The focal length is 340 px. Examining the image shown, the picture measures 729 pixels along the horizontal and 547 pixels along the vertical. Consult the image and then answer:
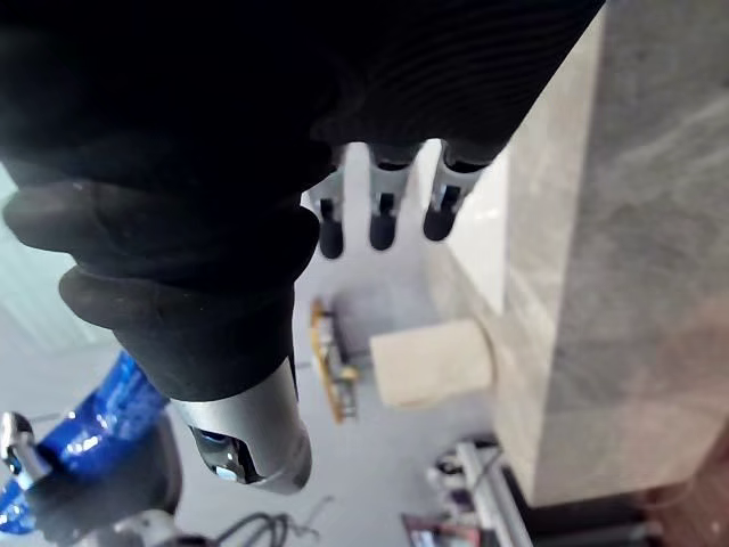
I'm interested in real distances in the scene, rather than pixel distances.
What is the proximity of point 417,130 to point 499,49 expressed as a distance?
0.021m

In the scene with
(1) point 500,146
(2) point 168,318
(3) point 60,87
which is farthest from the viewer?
(1) point 500,146

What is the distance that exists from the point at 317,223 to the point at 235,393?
1.63 inches

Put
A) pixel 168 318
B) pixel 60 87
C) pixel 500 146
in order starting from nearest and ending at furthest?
pixel 60 87, pixel 168 318, pixel 500 146

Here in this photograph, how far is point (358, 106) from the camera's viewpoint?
6.2cm

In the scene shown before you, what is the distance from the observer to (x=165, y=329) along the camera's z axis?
0.060 metres

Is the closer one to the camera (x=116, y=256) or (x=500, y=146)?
(x=116, y=256)

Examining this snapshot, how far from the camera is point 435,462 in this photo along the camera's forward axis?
111.0 cm

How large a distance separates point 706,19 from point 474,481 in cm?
99.9

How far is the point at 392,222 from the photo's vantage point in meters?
0.156

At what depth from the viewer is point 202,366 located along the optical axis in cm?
6.8

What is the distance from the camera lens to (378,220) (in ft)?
0.490

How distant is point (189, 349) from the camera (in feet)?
0.211

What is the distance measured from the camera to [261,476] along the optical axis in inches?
3.70

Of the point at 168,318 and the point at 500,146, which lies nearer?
the point at 168,318

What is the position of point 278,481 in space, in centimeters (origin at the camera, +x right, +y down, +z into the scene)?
(-2.2, 5.6, 9.9)

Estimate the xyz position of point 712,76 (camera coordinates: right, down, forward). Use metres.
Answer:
(0.139, -0.082, 0.129)

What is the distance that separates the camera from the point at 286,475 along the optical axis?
0.327 feet

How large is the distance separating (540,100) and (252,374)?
7.15 inches

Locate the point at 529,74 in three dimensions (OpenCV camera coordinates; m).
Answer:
(0.033, -0.040, 0.065)

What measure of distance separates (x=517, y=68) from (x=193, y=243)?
2.53 inches
